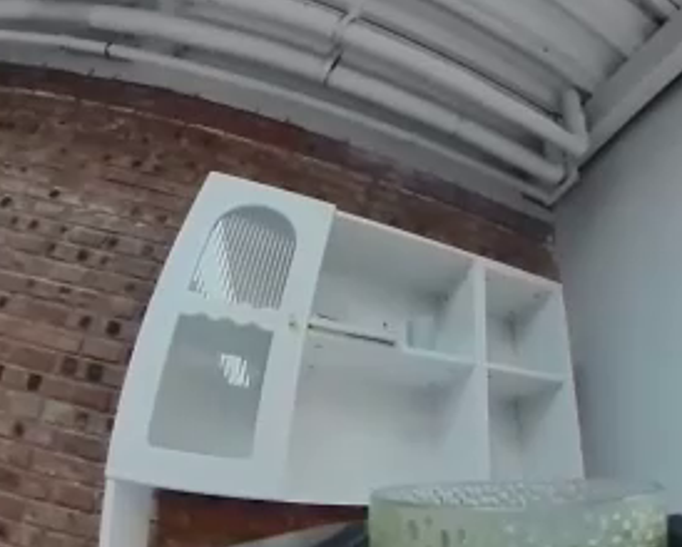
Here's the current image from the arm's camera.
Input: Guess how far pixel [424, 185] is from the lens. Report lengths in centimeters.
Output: 158 cm.
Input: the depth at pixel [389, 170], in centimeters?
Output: 157 cm.
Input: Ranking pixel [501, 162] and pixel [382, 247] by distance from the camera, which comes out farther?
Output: Pixel [501, 162].
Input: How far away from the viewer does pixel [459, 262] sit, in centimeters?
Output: 102 cm.
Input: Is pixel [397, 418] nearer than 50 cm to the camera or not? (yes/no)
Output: No.
